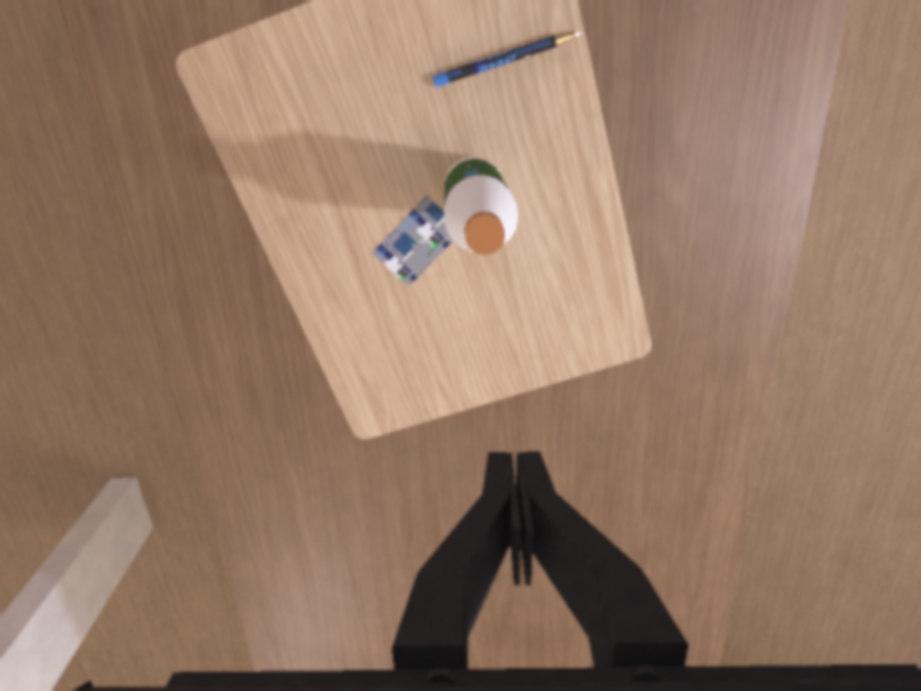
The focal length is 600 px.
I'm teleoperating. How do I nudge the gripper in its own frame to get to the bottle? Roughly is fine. 0 inches left, 0 inches up, 13 inches forward.
